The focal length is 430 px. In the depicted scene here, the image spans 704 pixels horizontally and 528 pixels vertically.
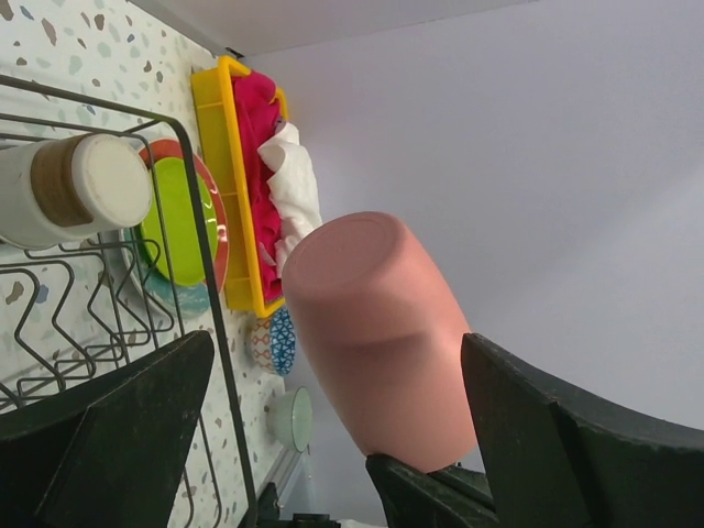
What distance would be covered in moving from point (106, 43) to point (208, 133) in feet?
0.58

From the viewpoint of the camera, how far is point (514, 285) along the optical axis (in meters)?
0.80

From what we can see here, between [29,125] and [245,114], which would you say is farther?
[245,114]

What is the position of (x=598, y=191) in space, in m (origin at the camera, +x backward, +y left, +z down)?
(-0.749, -0.423, -0.133)

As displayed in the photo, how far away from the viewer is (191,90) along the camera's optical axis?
60.0 centimetres

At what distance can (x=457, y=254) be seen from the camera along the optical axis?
0.82m

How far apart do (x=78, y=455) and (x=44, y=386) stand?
0.34m

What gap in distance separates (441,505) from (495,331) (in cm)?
66.8

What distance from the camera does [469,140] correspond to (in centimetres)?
78.1

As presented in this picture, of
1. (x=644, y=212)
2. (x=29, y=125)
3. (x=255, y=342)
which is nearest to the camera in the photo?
(x=29, y=125)

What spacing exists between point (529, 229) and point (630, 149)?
0.21m

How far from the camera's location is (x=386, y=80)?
0.79 meters

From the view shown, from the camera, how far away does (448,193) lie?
804mm

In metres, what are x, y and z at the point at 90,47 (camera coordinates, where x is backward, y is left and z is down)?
(-0.422, 0.267, -0.219)

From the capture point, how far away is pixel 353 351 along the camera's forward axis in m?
0.17

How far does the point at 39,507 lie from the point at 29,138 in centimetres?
37.8

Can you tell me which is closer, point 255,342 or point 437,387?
point 437,387

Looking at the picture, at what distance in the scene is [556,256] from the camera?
30.76 inches

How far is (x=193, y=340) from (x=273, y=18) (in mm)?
683

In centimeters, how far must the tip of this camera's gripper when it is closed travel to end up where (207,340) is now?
4.3

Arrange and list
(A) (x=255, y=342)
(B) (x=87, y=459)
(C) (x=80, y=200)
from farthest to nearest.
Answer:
1. (A) (x=255, y=342)
2. (C) (x=80, y=200)
3. (B) (x=87, y=459)

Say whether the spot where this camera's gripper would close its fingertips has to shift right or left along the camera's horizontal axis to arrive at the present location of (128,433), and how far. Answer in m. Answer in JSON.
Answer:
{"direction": "left", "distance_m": 0.042}

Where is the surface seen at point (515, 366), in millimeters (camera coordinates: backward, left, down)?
(-106, -39, 25)

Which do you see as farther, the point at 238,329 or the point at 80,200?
the point at 238,329

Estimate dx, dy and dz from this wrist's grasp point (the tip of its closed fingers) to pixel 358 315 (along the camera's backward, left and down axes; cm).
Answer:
(-1.0, -0.8, -0.7)

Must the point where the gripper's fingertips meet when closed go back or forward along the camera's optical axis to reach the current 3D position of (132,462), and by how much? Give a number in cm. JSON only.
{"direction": "back", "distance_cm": 5.4}

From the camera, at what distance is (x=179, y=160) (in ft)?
1.67
